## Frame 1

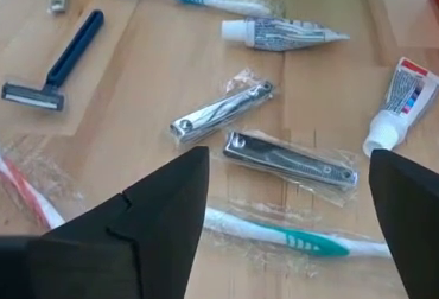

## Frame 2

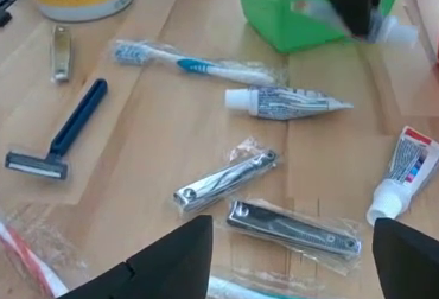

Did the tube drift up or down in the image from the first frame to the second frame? down
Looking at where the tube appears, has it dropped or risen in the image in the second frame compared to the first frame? dropped
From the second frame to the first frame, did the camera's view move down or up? down
